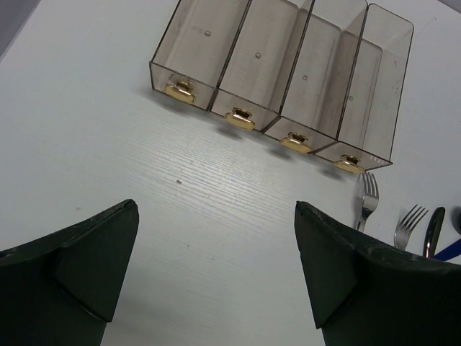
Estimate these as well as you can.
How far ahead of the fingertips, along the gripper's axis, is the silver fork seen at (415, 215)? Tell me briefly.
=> 14.2 centimeters.
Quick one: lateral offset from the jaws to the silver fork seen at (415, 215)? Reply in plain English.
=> 29.2 centimeters to the right to line up with the silver fork seen at (415, 215).
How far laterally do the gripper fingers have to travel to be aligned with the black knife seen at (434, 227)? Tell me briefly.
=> That's 32.2 centimeters to the right.
